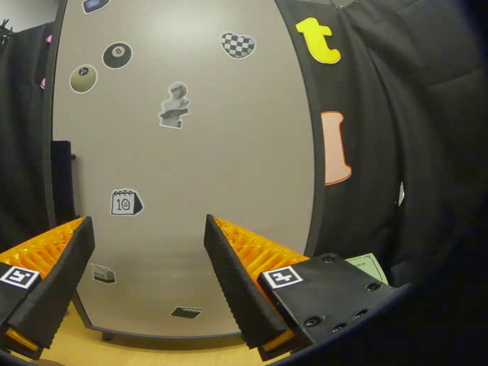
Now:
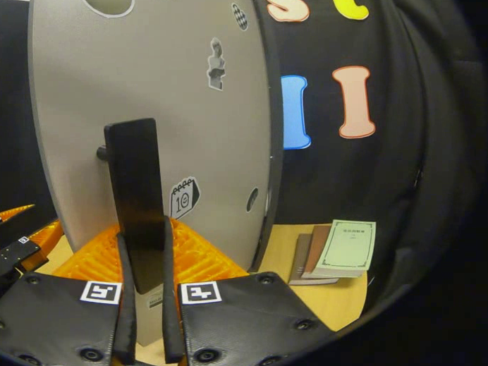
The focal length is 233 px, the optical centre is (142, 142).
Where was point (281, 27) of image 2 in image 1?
hidden
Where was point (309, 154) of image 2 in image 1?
hidden
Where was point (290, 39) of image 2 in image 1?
hidden
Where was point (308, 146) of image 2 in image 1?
hidden
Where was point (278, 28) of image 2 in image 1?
hidden
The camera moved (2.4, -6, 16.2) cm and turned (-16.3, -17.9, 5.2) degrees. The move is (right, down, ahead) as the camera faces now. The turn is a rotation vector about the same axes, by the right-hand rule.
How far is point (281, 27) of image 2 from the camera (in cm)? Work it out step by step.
Same point in image 1: hidden, so can't triangulate
Depth: about 56.4 cm
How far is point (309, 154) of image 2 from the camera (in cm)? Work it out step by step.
Same point in image 1: hidden, so can't triangulate
Depth: about 63.0 cm
